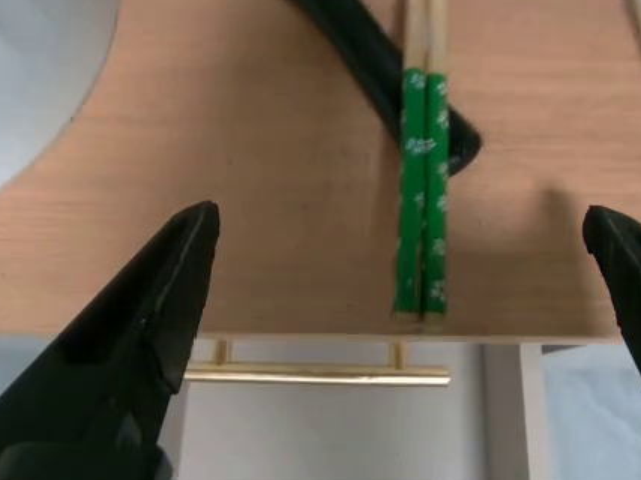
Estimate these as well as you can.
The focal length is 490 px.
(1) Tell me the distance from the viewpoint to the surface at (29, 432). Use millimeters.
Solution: 67 mm
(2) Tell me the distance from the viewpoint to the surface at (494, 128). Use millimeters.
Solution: 166 mm
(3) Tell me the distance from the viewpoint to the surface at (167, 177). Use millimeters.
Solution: 172 mm
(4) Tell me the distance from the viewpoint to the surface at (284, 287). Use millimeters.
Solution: 157 mm
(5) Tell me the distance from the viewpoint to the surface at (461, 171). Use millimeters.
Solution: 163 mm
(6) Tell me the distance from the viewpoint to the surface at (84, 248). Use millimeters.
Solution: 173 mm
